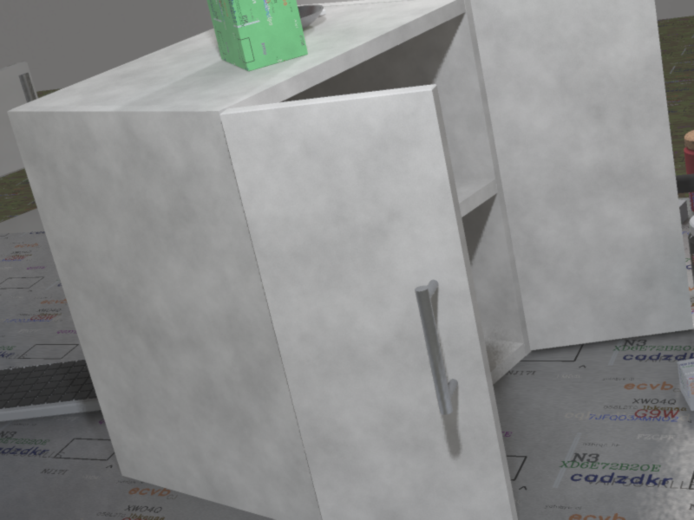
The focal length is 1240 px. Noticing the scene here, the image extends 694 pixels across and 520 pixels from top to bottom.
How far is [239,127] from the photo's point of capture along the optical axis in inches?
39.86

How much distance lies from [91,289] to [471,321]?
42.6cm

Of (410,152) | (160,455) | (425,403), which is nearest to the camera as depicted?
(410,152)

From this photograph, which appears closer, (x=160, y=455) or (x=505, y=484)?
(x=505, y=484)

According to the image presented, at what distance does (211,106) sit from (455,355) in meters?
0.29

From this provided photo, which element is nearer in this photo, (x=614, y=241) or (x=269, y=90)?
(x=269, y=90)

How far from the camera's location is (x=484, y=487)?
1077 millimetres

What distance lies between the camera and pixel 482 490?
3.540ft

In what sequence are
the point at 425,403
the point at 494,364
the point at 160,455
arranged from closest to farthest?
the point at 425,403 → the point at 160,455 → the point at 494,364

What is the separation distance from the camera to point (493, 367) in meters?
1.38

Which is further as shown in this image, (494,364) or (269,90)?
(494,364)

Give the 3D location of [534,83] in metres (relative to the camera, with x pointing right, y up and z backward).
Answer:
(0.197, 0.186, -1.305)

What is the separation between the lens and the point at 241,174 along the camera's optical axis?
1030 mm

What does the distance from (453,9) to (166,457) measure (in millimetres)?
547

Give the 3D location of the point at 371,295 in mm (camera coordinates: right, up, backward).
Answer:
(21, -30, -1036)

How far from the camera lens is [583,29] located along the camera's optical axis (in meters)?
1.28

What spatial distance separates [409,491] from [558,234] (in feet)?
1.29

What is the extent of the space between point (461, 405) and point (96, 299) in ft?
1.34

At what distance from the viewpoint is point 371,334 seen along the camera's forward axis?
3.451 ft

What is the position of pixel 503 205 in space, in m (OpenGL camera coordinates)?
(0.172, 0.059, -1.360)

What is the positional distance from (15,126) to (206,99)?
24.4 cm

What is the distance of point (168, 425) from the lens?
1259 mm

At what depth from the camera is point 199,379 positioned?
1.19m
